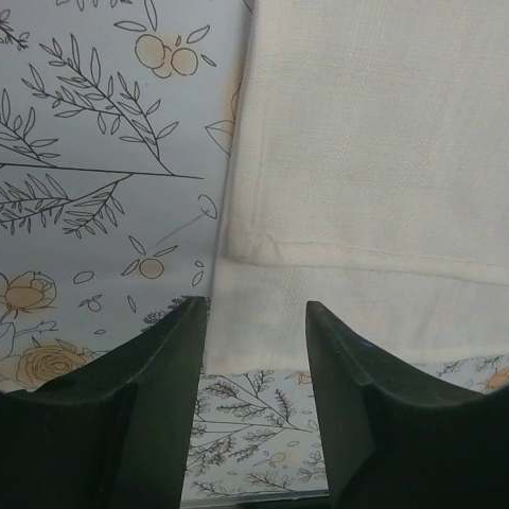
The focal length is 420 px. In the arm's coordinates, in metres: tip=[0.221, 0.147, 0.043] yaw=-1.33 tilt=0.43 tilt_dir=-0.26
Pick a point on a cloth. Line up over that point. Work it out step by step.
Cloth: at (418, 180)
Spot straight below the gripper: (241, 272)
Gap right in the image ≈ 0.073 m
Gap up in the image ≈ 0.035 m
Image right, in the arm's axes = (cos(yaw), sin(yaw)) = (cos(-1.33), sin(-1.33)) = (0.238, -0.971)
Image up, in the arm's axes = (-sin(yaw), cos(yaw)) = (0.971, 0.238)
Move = gap right · image right + gap up · image up = 0.073 · (0.238, -0.971) + 0.035 · (0.971, 0.238) = (0.051, -0.063) m
Target = tip + move = (0.221, 0.147) + (0.051, -0.063) = (0.272, 0.084) m
Distance to move = √(0.051² + (-0.063)²) = 0.081 m
Lined up before the move (within 0.02 m)? 0.081 ≥ 0.02, so no
